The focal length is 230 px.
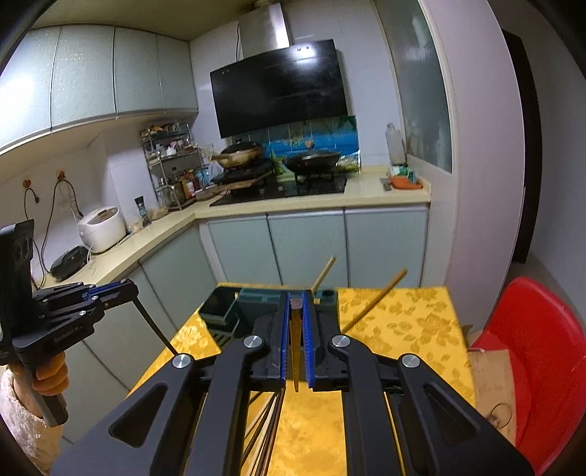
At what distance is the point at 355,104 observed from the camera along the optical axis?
1.18 meters

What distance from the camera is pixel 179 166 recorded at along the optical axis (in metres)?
1.40

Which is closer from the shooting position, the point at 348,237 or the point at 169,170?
the point at 348,237

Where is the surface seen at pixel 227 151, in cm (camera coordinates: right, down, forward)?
(-36.4, -51.7, 115.8)

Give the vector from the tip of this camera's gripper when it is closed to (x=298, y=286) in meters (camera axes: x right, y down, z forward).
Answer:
(0.031, 0.198, 1.084)

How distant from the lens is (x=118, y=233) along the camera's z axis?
949 mm

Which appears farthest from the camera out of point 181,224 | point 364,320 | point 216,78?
point 216,78

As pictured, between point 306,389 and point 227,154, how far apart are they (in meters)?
1.14

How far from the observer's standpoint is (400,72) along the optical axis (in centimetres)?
89.0

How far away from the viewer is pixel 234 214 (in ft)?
3.64

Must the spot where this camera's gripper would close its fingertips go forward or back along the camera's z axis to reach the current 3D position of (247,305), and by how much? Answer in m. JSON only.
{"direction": "forward", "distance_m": 0.208}

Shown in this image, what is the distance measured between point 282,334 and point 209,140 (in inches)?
69.23

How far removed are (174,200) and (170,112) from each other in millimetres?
604

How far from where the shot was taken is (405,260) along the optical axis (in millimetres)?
985

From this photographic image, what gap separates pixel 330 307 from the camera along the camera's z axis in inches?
11.80

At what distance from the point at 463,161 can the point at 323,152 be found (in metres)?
0.70

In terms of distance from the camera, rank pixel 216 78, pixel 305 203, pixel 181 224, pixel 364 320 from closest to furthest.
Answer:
1. pixel 364 320
2. pixel 305 203
3. pixel 181 224
4. pixel 216 78

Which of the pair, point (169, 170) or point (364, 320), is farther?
point (169, 170)

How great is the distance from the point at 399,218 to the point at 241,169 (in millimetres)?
866

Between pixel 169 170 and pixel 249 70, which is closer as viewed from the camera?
pixel 249 70

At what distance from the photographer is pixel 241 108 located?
1.23 m

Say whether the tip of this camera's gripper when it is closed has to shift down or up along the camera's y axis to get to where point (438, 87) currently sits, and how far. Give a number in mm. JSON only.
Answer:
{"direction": "up", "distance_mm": 554}

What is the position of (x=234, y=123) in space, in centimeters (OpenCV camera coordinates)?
(-37.7, -78.0, 128.8)

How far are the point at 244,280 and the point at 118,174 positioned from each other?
1.03 m

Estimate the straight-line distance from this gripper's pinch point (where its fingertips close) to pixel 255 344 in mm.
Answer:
56

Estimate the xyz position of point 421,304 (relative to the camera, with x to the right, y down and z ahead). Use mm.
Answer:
(303, 143, 452)

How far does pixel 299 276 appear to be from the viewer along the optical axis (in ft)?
3.89
